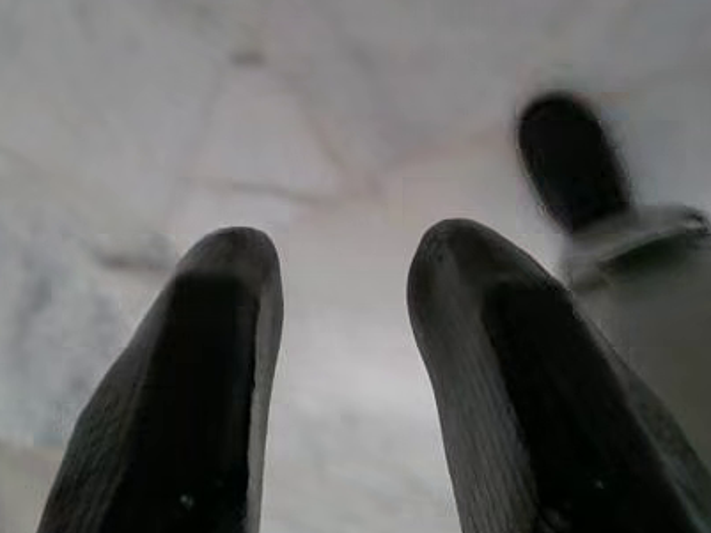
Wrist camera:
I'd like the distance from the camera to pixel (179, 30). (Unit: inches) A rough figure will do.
28 in.
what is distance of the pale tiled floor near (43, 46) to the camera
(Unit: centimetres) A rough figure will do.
77 cm.
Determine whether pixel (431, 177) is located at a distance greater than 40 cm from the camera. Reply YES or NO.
YES.
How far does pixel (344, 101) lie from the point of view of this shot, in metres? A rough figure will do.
0.67 m.
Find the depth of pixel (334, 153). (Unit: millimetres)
684 mm.
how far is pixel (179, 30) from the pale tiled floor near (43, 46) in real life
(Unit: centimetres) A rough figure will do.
19 cm.
